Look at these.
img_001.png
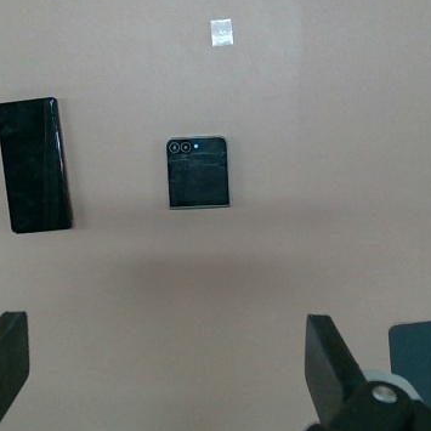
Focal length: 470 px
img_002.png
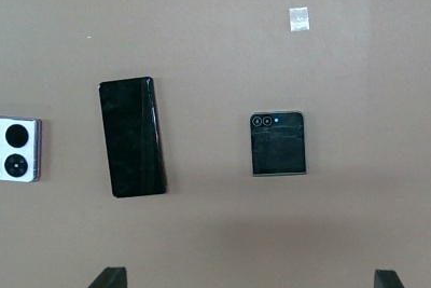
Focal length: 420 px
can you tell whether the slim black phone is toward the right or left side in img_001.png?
left
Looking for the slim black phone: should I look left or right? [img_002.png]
left
